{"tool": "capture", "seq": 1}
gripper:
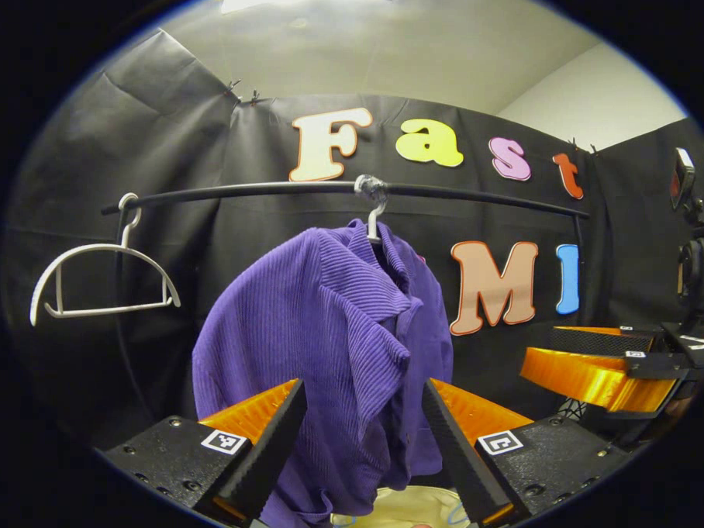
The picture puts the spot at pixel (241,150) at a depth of 0.681 m.
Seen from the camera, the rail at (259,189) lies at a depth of 0.275 m.
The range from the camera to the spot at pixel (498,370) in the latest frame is 0.594 m.
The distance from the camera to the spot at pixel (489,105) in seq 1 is 1.382 m.
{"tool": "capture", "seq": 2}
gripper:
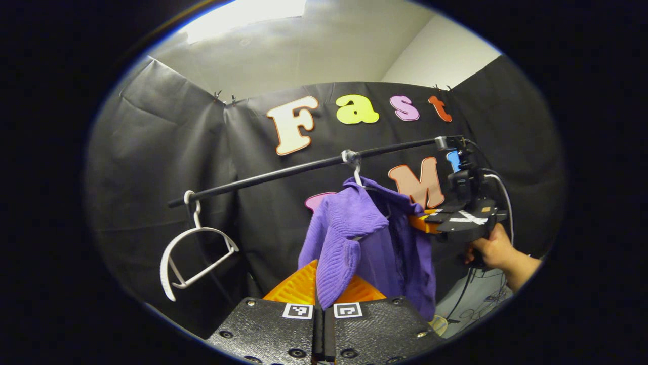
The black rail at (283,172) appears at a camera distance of 0.293 m.
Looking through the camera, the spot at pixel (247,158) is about 0.665 m away.
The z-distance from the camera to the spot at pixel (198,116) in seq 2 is 0.464 m.
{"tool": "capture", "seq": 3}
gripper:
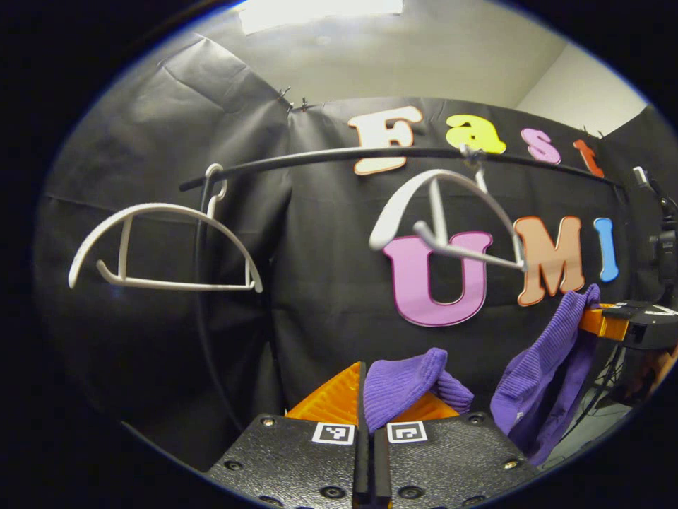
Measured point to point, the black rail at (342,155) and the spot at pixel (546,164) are 0.337 m apart.
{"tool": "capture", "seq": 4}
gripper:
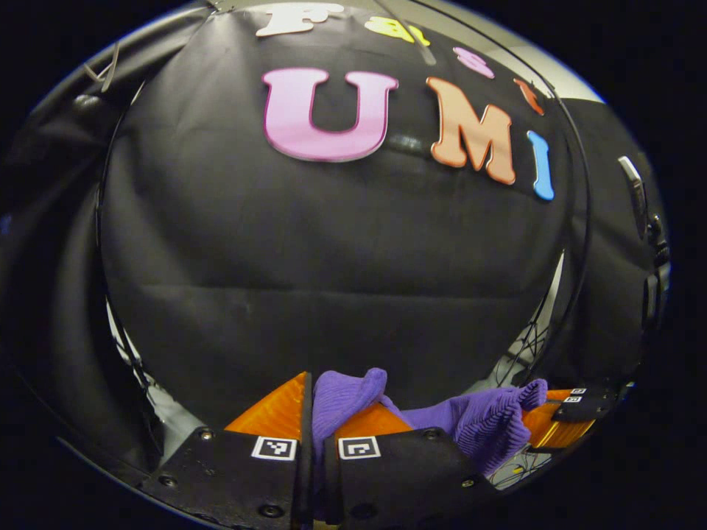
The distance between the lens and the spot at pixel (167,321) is 0.357 m.
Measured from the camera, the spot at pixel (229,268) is 0.395 m away.
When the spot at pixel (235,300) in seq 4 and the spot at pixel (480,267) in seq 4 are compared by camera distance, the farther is the spot at pixel (480,267) in seq 4.
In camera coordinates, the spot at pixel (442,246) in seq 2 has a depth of 0.635 m.
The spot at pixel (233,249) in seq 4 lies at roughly 0.391 m from the camera.
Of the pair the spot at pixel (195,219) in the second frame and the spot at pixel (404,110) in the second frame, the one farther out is the spot at pixel (404,110) in the second frame.
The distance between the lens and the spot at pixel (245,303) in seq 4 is 0.418 m.
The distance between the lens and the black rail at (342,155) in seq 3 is 0.248 m.
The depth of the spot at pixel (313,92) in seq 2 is 0.769 m.
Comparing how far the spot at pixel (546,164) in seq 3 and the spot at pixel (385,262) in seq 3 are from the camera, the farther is the spot at pixel (385,262) in seq 3.
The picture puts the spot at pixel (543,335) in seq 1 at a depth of 0.593 m.
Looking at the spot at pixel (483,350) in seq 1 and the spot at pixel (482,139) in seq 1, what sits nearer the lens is the spot at pixel (483,350) in seq 1.
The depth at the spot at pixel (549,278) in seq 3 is 0.441 m.
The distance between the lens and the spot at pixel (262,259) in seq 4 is 0.415 m.
